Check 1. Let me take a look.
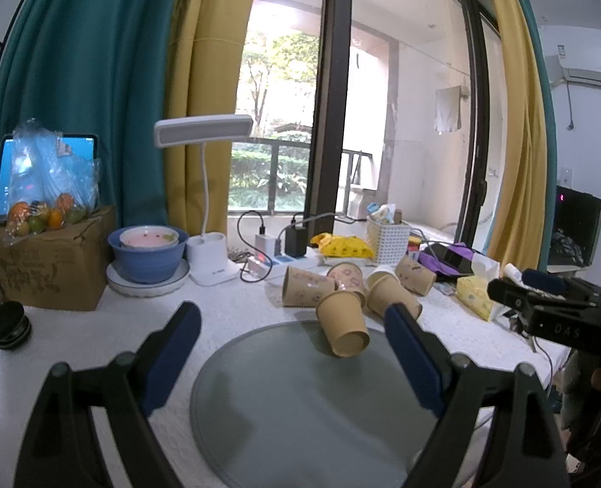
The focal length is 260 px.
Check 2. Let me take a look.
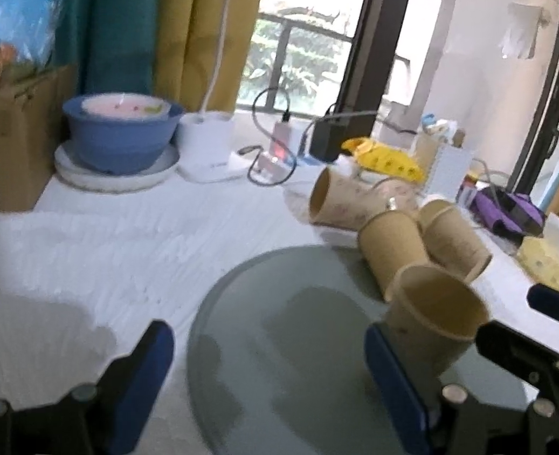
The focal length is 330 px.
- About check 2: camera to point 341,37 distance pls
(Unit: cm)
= 198.5
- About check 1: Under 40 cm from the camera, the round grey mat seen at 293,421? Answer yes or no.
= yes
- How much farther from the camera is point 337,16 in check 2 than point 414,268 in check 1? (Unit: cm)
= 138.3
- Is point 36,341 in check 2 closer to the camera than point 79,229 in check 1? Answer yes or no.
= yes
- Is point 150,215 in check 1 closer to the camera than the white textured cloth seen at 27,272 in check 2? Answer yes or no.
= no
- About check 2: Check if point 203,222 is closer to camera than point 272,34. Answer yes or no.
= yes
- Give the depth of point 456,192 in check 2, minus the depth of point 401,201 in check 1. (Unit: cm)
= -180.6
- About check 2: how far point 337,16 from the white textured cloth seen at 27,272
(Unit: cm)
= 231.7
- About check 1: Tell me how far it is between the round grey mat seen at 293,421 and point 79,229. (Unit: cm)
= 39.6
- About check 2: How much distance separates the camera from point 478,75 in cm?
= 188.9
